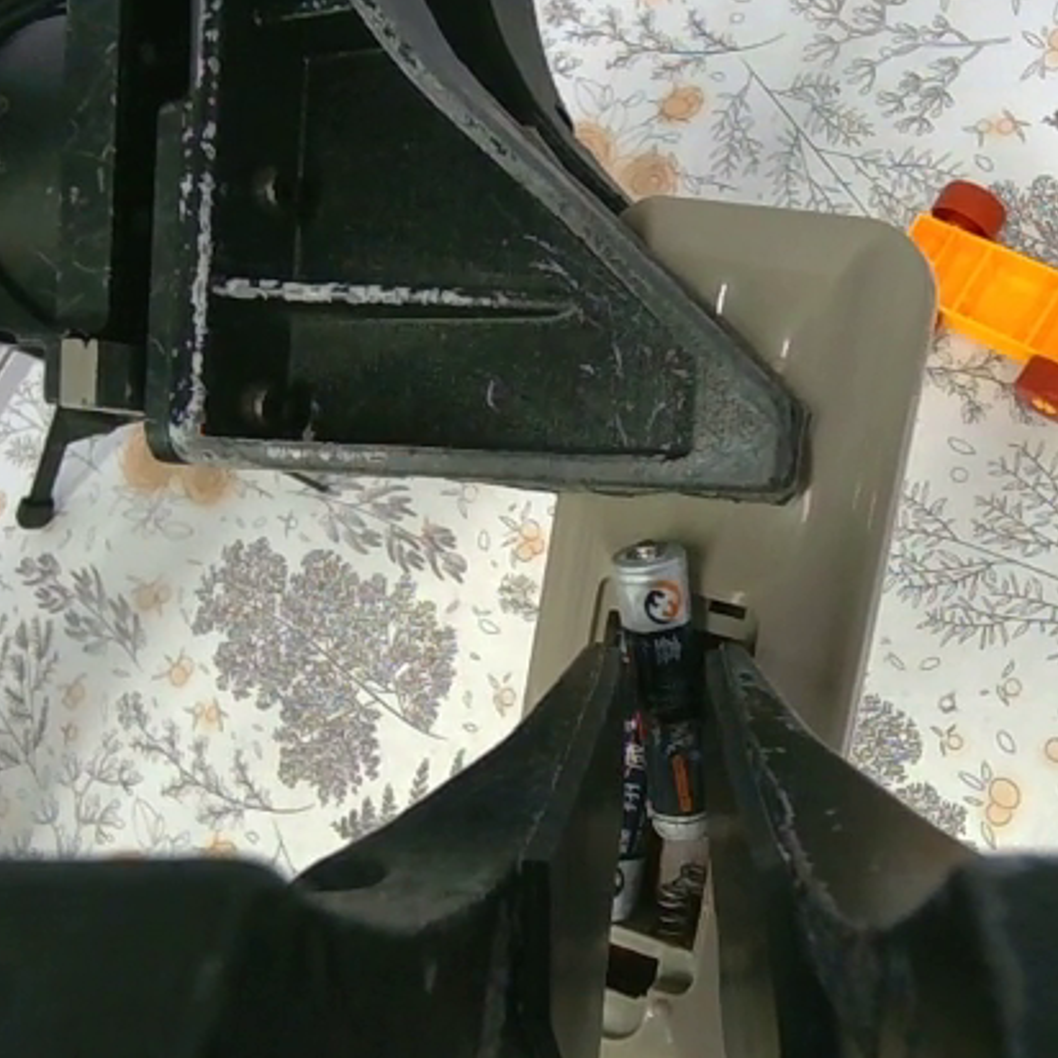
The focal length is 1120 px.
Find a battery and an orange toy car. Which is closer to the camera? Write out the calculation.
Battery: pixel (661, 640), depth ≈ 14.4 cm
Orange toy car: pixel (1038, 314), depth ≈ 40.5 cm
Comparison: 14.4 < 40.5
Answer: battery
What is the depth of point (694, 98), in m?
0.508
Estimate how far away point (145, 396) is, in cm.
15.2
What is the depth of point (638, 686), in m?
0.145
